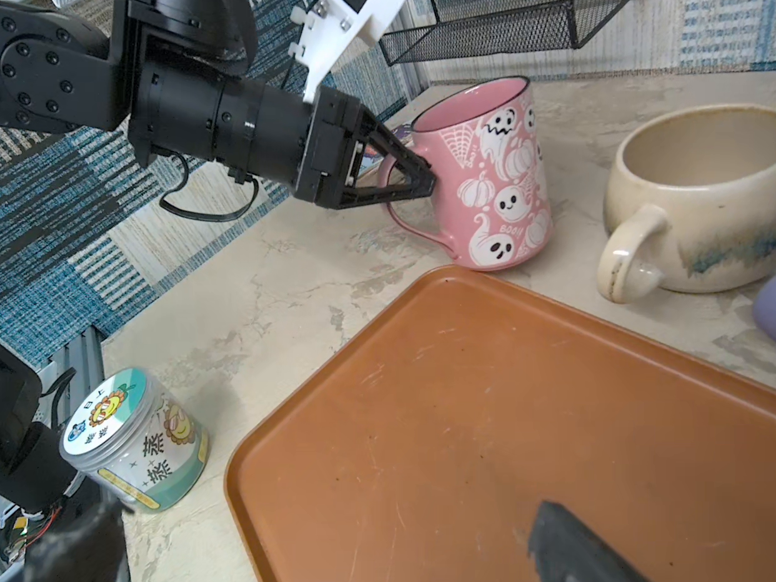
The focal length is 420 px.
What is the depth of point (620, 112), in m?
0.461
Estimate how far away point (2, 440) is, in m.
0.342
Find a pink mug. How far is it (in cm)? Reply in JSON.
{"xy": [475, 133], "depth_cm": 28.6}
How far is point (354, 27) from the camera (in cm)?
26.8
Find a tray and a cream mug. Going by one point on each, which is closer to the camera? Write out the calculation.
Tray: pixel (492, 404), depth: about 28.5 cm
Cream mug: pixel (670, 204), depth: about 23.8 cm
Compare the depths: 23.8 < 28.5
Answer: cream mug
